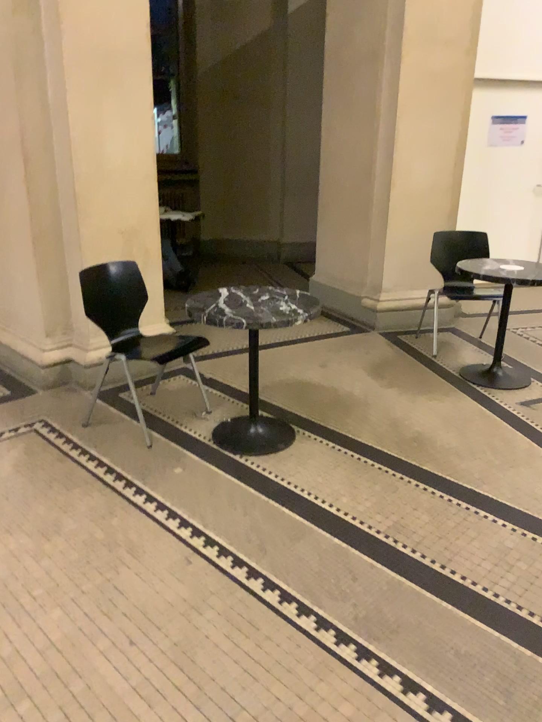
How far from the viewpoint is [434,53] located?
14.3ft

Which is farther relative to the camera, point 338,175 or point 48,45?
point 338,175

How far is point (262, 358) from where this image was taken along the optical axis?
13.4ft

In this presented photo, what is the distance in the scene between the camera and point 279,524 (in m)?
2.37

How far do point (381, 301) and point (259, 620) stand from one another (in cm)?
339

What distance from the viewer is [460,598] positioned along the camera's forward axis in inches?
78.8

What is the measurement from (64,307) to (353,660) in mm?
2705

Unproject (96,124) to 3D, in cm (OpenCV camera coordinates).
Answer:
(-97, -127, 333)

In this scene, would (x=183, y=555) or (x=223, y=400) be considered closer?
(x=183, y=555)

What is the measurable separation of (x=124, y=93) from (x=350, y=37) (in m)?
2.14

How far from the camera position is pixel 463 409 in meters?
3.40

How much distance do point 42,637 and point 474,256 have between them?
3815 millimetres

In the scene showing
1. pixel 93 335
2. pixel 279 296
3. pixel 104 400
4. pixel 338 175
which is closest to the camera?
pixel 279 296

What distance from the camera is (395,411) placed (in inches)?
132

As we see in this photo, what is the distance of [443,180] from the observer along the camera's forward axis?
191 inches

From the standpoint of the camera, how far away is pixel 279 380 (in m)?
3.74

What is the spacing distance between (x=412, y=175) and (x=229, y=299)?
8.05ft

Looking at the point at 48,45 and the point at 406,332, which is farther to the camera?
the point at 406,332

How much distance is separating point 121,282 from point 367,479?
1519mm

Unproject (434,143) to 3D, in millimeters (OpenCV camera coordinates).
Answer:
(1280, -1626, 4660)

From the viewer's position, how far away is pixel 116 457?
2.87 metres

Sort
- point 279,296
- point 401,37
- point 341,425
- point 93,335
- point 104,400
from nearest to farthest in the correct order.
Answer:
1. point 279,296
2. point 341,425
3. point 104,400
4. point 93,335
5. point 401,37

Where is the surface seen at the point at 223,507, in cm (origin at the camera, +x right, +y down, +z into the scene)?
(-19, 64, 248)
